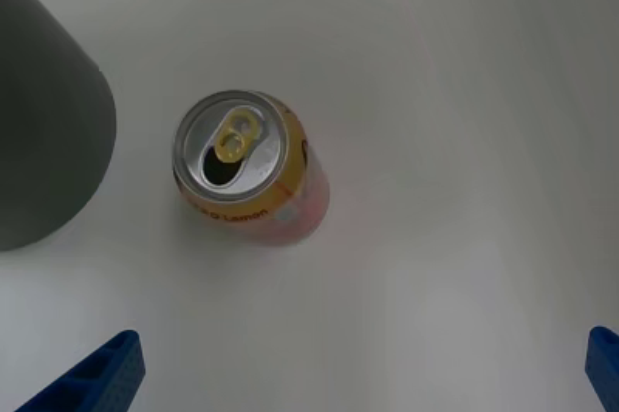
Prompt: Would the can @ 259,164 go between two walls 3 centimeters apart? Return a boolean.
Response: False

